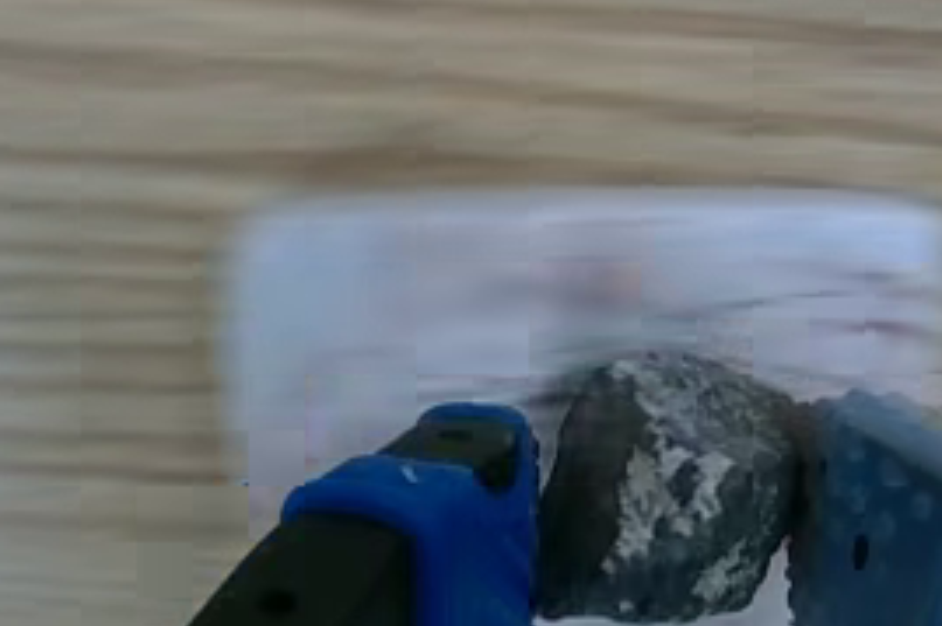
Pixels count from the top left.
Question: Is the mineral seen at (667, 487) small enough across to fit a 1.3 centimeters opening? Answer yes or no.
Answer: No.

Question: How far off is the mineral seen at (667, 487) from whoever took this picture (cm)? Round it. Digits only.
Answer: 12

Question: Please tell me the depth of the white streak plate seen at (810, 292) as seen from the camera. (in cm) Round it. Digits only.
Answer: 12

